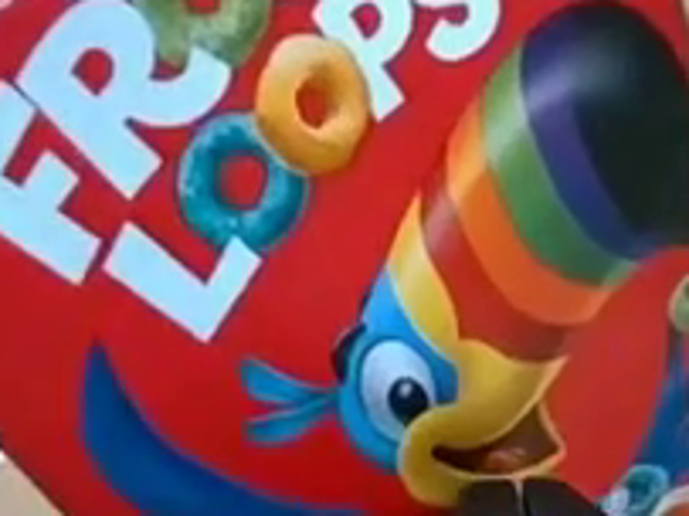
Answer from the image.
Input: Roughly how far is the spot at (69, 42) from the spot at (388, 300) in the actual scene? [cm]
Output: They're about 3.4 cm apart.
Input: Distance of the spot at (110, 436) from the lens? [cm]
Output: Close to 9.2 cm.
Input: How far is the spot at (110, 436) from the spot at (388, 181)? [cm]
Output: It's about 3.1 cm.
